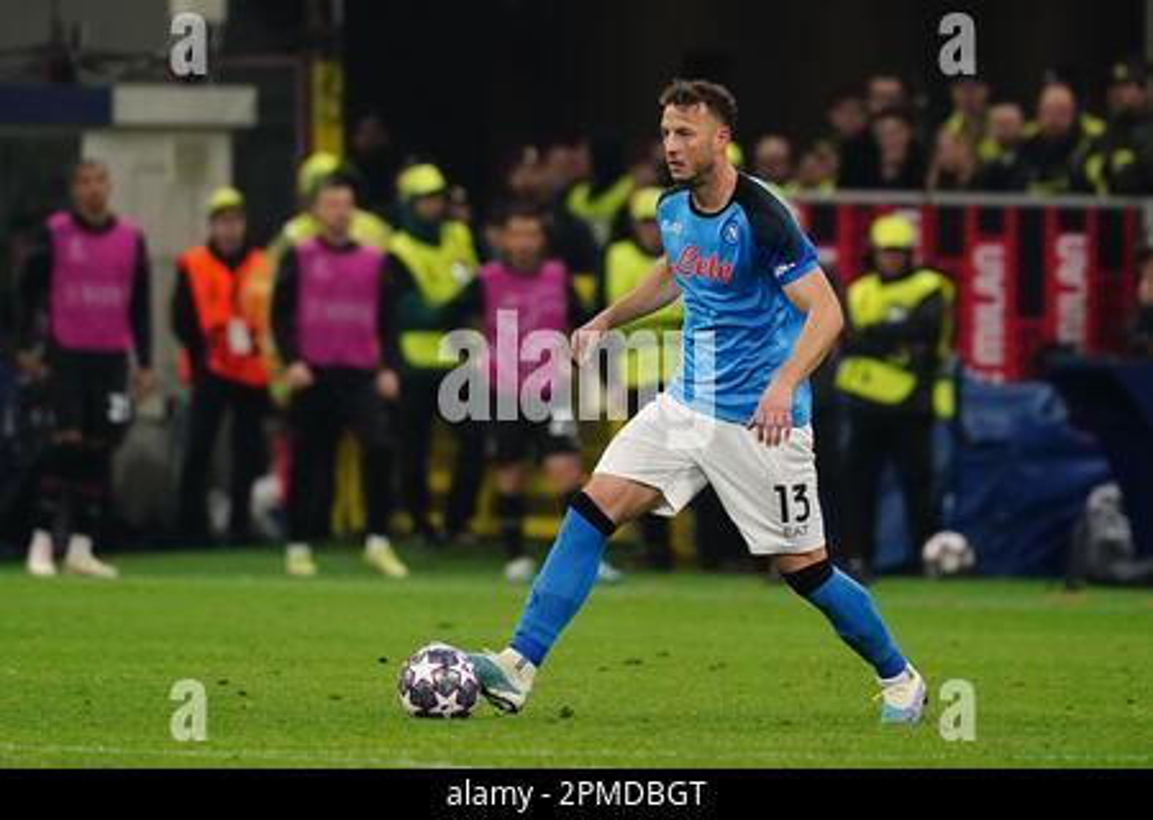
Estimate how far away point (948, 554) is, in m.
21.258
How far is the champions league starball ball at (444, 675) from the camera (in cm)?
1257.0
